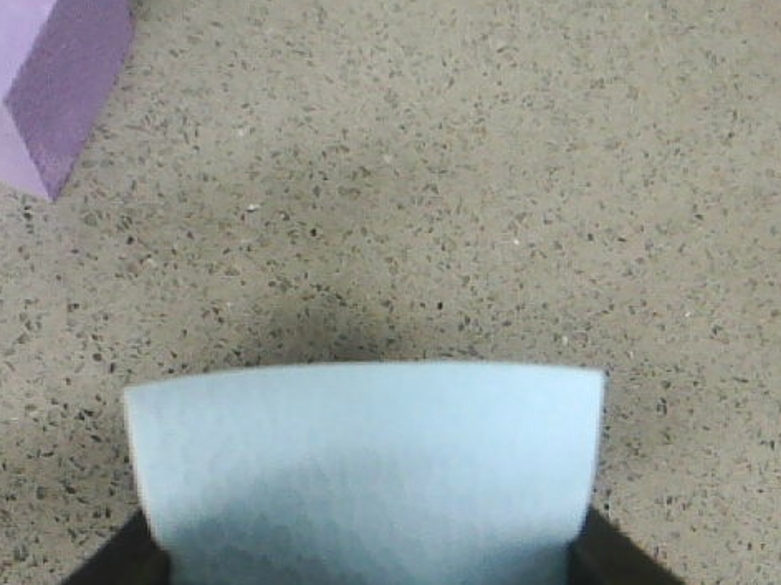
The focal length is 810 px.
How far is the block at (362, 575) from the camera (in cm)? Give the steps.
Physical size: about 4.7 cm
Edge pixels: (172, 575), (566, 575)
Size in the image = 566 - 172 = 394 px
Distance = focal length * physical size / size in the image = 810 * 4.7 / 394 = 9.7 cm
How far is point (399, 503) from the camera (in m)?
0.096
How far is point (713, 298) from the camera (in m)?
0.274
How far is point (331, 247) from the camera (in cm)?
25.3
